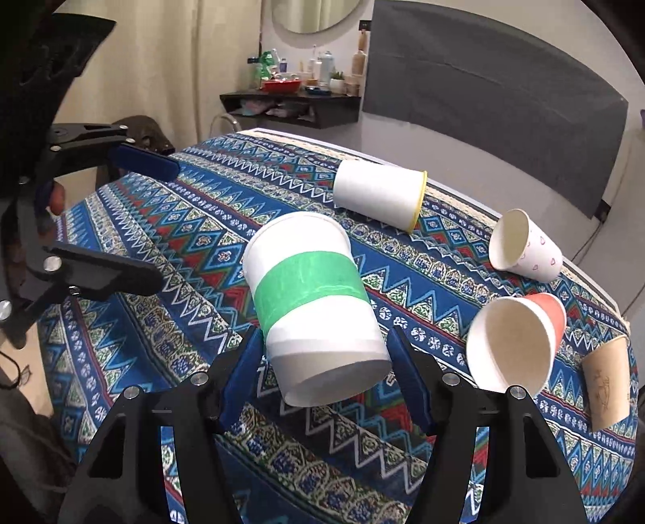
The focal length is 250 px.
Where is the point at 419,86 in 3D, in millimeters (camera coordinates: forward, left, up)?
(739, -393, 730)

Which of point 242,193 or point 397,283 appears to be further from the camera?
point 242,193

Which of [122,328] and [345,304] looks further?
[122,328]

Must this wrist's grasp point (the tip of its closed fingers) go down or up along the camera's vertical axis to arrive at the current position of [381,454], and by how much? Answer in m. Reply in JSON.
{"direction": "down", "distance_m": 0.071}

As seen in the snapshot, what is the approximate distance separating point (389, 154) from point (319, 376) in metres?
1.127

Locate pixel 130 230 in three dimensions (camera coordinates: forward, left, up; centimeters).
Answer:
(23.2, 23.1, 4.5)

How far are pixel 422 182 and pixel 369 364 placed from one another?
18.7 cm

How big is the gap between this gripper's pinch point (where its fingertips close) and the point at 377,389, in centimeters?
5.4

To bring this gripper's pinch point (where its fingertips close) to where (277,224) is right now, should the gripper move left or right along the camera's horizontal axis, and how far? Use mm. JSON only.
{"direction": "left", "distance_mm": 26}

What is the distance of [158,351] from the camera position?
14.1 cm

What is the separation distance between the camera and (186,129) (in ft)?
3.070

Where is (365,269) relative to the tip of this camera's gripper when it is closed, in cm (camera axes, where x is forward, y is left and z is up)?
(8.8, -3.7, 3.5)

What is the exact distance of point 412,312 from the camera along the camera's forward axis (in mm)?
187

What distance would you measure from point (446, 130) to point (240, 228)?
0.948 meters

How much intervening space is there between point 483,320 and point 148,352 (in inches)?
9.41

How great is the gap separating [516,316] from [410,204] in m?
0.138

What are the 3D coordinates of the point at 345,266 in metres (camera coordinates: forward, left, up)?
(0.123, -0.012, 0.001)

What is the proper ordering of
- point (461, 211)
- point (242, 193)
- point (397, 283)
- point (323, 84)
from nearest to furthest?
point (397, 283) → point (242, 193) → point (461, 211) → point (323, 84)

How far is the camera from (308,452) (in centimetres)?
11.0

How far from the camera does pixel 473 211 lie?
12.94 inches

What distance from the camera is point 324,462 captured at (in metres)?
0.106

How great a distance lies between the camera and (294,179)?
0.328 m

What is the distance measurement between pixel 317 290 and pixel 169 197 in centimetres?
29.5

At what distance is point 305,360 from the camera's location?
91 millimetres

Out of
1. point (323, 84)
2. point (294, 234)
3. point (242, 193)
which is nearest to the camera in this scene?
point (294, 234)

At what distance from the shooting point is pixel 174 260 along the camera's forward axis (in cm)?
20.5

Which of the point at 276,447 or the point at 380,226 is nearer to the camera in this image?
the point at 276,447
